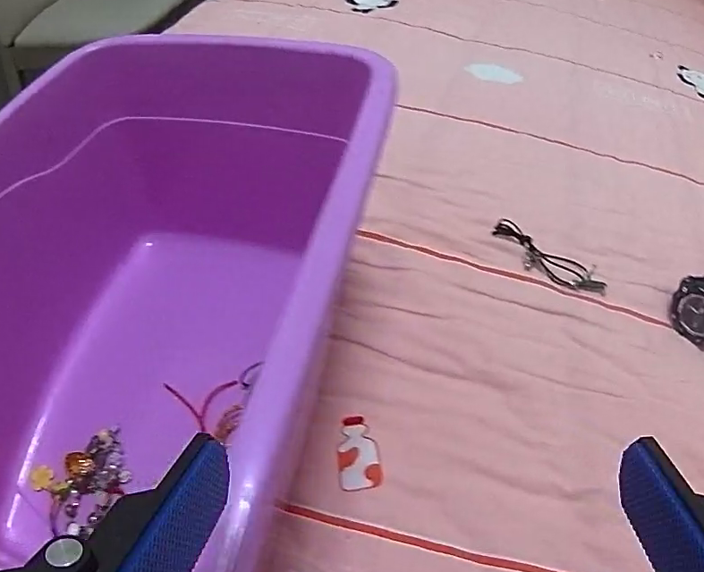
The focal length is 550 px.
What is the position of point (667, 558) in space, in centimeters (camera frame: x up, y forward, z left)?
(-5.1, 8.0, -5.7)

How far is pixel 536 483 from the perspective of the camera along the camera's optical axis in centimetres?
33.2

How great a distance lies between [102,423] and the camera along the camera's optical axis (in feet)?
1.18

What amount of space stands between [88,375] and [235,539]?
29.7 centimetres

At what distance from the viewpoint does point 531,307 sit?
0.43 meters

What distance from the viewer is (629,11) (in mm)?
973

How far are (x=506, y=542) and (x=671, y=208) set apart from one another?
422 millimetres

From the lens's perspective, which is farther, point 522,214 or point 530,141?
point 530,141

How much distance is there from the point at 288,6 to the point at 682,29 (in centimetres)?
82.8

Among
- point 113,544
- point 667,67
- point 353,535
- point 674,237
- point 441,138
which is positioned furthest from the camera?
point 667,67

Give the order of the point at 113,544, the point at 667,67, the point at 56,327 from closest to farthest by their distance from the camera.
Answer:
the point at 113,544 < the point at 56,327 < the point at 667,67

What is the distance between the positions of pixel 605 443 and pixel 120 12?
1.13 m

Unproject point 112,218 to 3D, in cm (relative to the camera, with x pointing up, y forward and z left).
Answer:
(5.7, 43.3, 20.5)

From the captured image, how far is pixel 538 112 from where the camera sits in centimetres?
64.7

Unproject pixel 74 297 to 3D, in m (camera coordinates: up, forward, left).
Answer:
(-0.008, 0.400, 0.223)

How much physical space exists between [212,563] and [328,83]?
30.4 cm

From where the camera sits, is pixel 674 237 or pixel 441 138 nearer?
pixel 674 237

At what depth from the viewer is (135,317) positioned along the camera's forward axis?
0.42 metres

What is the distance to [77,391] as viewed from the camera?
1.232 ft

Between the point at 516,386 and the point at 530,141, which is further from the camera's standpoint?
the point at 530,141

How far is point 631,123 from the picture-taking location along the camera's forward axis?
25.34 inches

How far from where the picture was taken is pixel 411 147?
22.84 inches

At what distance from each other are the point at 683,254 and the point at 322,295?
44.5cm
